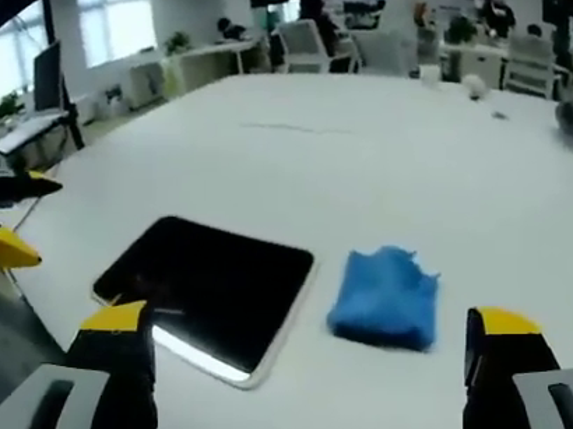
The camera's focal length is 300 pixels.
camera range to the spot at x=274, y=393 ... 20.1 centimetres
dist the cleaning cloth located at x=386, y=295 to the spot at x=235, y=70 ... 462.7 centimetres
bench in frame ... yes
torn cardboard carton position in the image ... not in frame
